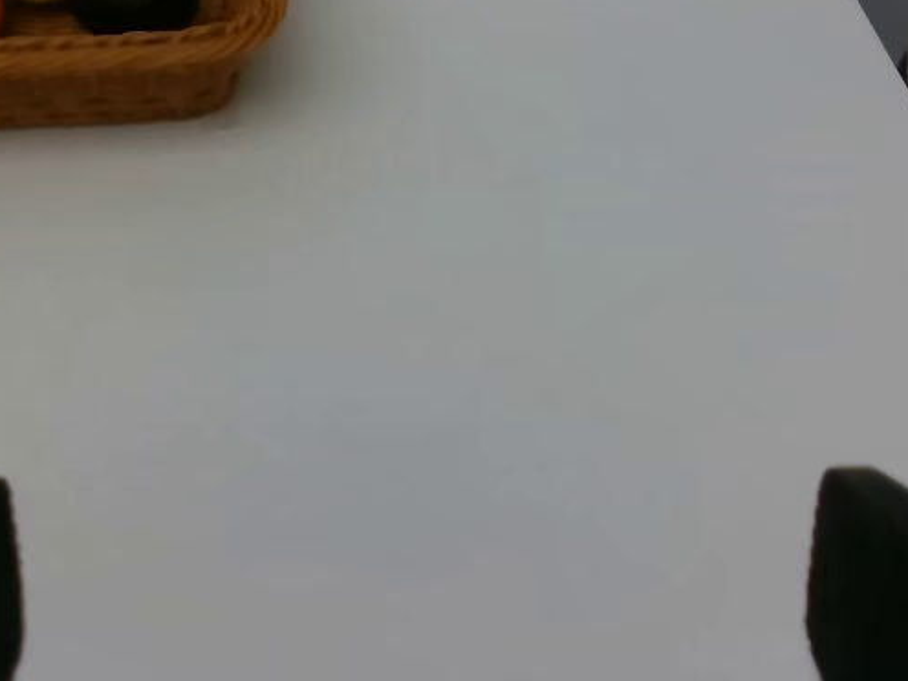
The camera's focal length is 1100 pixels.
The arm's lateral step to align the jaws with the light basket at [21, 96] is one hundred sixty-seven millimetres to the left.
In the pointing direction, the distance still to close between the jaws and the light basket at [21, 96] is three hundred eighty-nine millimetres.
